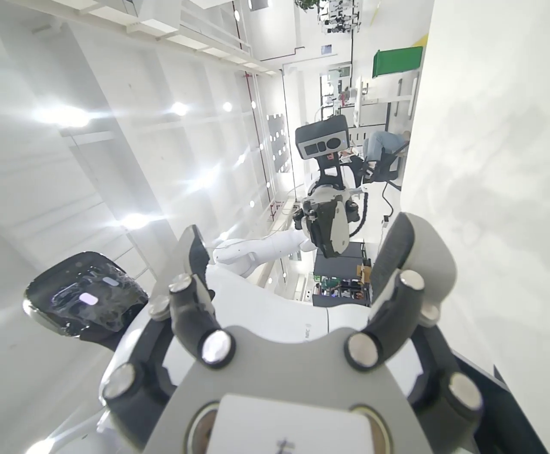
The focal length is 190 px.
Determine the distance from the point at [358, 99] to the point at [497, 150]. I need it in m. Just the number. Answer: 2.60
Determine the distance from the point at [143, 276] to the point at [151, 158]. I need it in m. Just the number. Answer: 2.39
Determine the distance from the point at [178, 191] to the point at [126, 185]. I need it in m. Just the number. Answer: 0.92
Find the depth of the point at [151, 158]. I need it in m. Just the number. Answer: 3.76
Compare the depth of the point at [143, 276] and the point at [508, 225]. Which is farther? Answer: point at [143, 276]
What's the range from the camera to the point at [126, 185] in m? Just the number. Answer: 3.49
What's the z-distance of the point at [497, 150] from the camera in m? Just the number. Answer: 0.24
